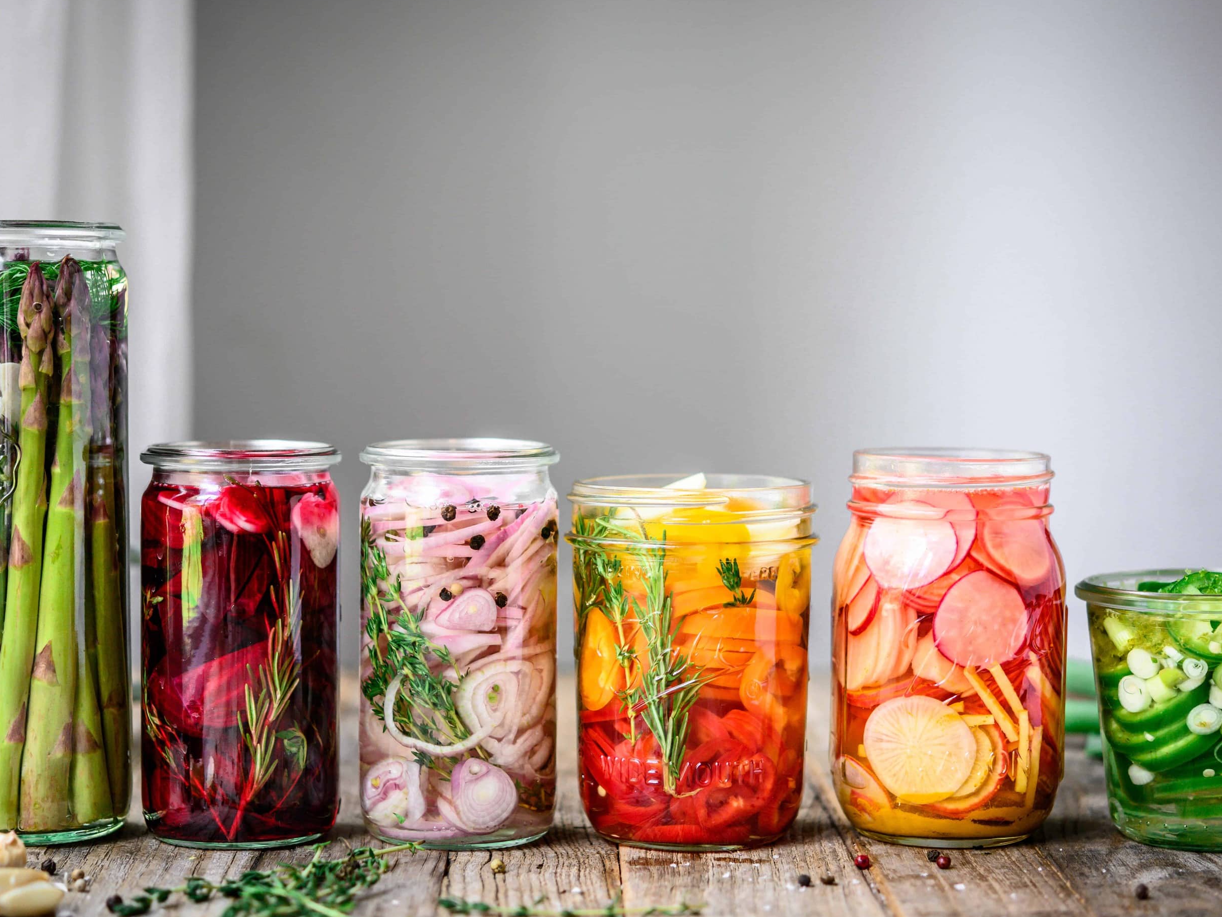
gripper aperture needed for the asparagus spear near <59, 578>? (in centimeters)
1.2
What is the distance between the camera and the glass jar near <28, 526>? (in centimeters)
66.6
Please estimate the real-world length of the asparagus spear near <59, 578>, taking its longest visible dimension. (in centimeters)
18.7
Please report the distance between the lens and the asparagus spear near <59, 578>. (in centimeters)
66.9
